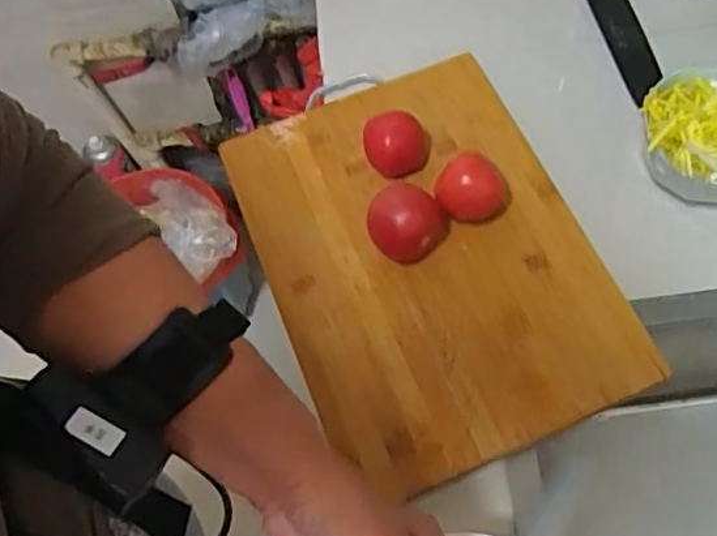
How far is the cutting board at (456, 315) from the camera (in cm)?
57.1
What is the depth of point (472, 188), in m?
0.54
